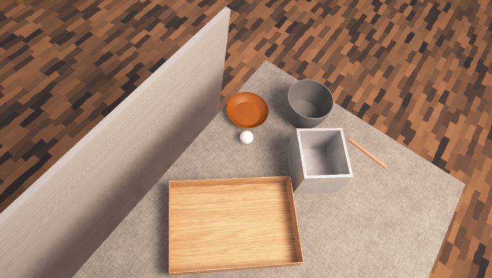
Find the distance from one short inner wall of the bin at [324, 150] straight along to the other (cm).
around 13.3 centimeters
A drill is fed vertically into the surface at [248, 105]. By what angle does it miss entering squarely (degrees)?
around 0 degrees
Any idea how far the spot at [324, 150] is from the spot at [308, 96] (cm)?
around 19.2 centimeters
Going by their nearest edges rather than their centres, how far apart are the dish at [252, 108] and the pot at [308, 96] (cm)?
around 5.2 centimeters
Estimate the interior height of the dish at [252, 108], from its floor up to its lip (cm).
around 2.3 centimeters
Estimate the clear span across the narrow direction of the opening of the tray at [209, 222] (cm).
around 23.2 centimeters
